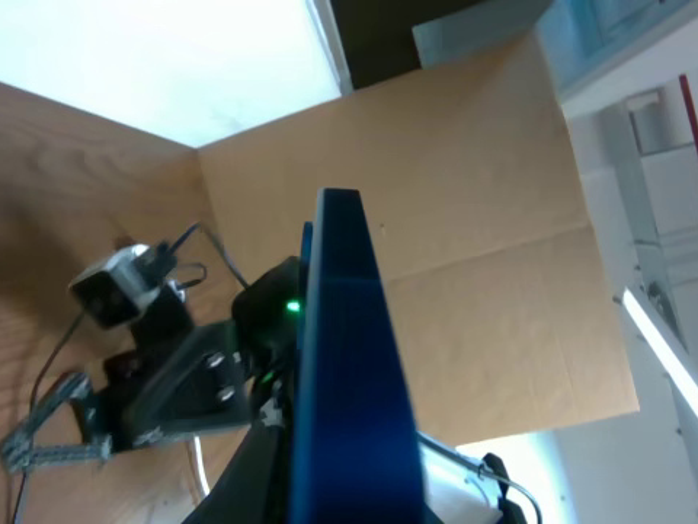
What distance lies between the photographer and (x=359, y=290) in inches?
3.45

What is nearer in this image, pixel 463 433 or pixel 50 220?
pixel 50 220

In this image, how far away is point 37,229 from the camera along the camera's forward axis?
0.51 metres

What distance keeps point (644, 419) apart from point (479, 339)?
10.450 ft

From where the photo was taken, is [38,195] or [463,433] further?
[463,433]

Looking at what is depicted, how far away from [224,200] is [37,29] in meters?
0.63

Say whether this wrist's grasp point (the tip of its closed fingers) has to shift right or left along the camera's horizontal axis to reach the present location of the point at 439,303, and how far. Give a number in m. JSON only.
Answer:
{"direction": "right", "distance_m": 0.202}

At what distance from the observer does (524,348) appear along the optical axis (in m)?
1.04

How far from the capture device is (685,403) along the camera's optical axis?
3385 millimetres

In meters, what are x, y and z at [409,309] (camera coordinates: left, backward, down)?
(-0.130, -1.049, 0.104)

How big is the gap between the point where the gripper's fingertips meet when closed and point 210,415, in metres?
0.19

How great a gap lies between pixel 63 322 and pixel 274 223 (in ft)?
1.94

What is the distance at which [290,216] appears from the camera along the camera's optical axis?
3.456 ft

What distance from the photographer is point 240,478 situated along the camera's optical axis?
0.211ft

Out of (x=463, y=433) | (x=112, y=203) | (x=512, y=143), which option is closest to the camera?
(x=112, y=203)

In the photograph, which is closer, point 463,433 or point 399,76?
point 399,76

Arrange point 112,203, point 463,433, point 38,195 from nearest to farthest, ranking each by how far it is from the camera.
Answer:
point 38,195 → point 112,203 → point 463,433

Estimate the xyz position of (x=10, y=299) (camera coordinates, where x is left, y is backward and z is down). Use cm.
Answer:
(33.7, -44.7, 3.7)

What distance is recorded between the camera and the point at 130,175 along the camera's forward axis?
750 millimetres

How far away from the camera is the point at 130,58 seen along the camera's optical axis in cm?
56.2

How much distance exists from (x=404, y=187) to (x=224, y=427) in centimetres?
81.8

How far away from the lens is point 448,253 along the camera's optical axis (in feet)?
3.37

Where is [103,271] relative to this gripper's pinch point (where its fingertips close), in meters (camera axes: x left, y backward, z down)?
(0.156, -0.208, -0.028)

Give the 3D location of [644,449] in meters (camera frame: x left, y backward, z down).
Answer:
(-2.114, -3.483, 1.340)

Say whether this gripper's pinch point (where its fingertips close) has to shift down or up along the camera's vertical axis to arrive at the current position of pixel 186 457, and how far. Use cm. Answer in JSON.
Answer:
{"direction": "down", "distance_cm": 25.7}

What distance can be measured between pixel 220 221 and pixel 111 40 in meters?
0.59

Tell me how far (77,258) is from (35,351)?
0.14 m
